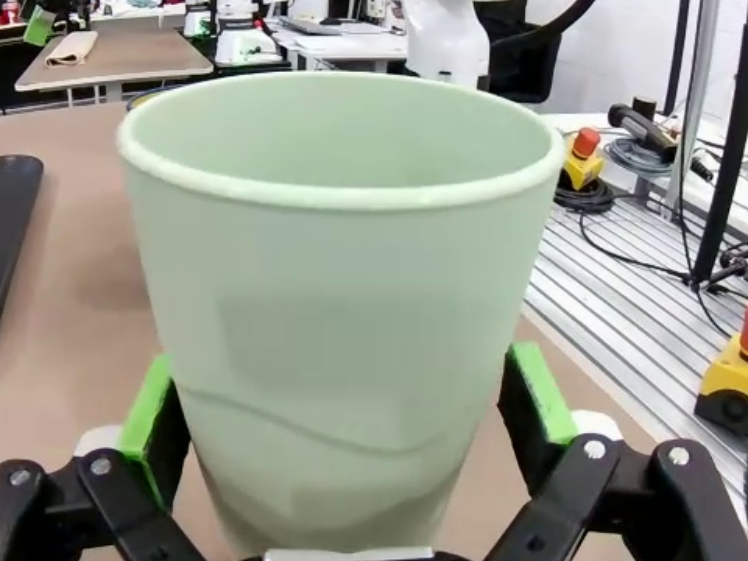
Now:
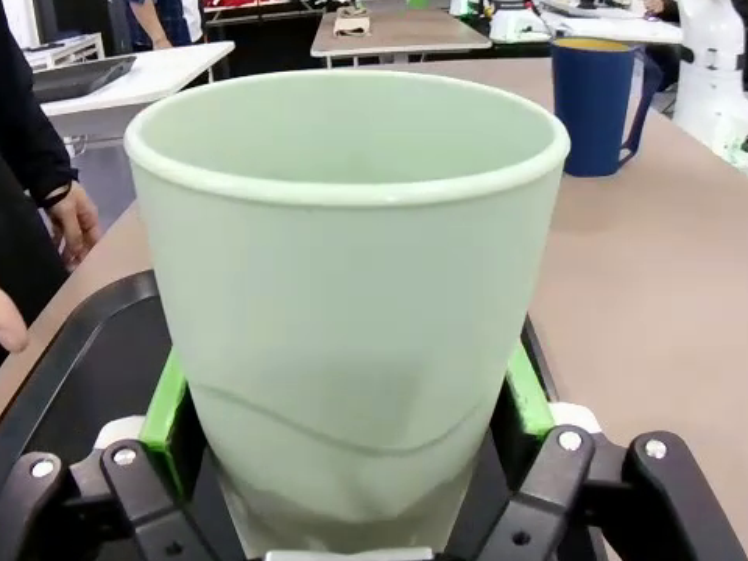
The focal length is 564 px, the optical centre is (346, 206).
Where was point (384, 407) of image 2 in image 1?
moved
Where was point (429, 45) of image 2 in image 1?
[146, 73]
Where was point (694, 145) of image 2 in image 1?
hidden
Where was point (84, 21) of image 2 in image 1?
out of view
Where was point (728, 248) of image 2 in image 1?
hidden
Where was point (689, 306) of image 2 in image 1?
out of view
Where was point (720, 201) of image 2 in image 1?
hidden
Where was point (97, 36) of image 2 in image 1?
out of view
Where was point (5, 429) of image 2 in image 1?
out of view
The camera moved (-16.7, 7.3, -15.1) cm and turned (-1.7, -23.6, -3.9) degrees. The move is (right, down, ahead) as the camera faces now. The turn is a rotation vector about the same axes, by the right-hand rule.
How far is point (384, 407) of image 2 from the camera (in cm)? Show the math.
In image 1: it moved, so can't triangulate
Estimated depth: about 8.6 cm
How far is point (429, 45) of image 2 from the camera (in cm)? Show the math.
In image 1: (146, 73)
Lens distortion: too large to triangulate
Estimated depth: about 172.3 cm
